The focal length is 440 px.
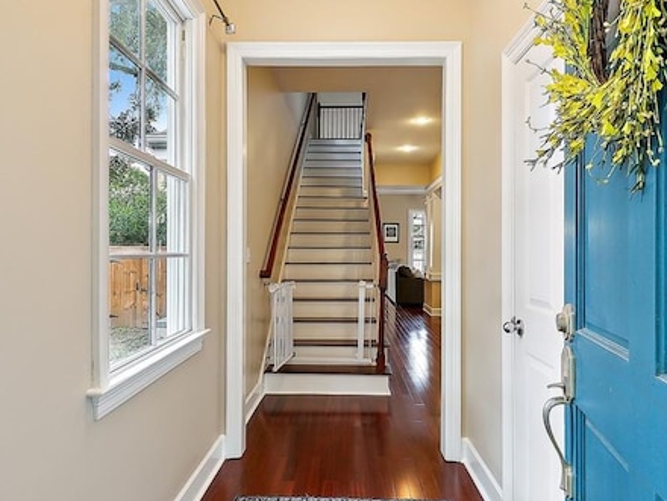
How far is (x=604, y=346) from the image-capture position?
2.89ft

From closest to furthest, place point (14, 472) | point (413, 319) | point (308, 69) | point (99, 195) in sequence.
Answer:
point (14, 472) → point (99, 195) → point (308, 69) → point (413, 319)

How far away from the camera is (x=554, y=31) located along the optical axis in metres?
0.86

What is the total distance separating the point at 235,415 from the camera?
2.63m

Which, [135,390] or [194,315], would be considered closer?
[135,390]

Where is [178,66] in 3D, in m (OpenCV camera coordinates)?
(-0.77, -0.91, 2.23)

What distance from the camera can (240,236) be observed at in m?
2.69

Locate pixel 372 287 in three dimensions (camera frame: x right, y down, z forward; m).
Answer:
(0.36, 0.35, 4.14)

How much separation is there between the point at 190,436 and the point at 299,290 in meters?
2.71

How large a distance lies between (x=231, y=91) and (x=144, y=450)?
1972 millimetres

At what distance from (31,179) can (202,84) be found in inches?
56.0

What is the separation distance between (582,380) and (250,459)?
2151 millimetres

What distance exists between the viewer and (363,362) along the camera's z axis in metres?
4.06

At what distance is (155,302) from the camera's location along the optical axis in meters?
1.91

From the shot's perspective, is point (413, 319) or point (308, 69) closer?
point (308, 69)

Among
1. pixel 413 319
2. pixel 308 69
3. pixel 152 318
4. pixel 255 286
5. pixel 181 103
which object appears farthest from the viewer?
pixel 413 319

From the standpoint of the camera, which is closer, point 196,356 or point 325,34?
point 196,356

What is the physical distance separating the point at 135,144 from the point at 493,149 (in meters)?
1.61

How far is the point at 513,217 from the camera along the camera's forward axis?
1.91 meters

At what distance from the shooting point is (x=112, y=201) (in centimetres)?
155

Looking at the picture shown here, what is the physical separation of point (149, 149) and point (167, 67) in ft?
1.69

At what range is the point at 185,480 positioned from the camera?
206cm

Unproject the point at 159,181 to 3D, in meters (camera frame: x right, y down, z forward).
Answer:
(-0.76, -0.30, 1.96)
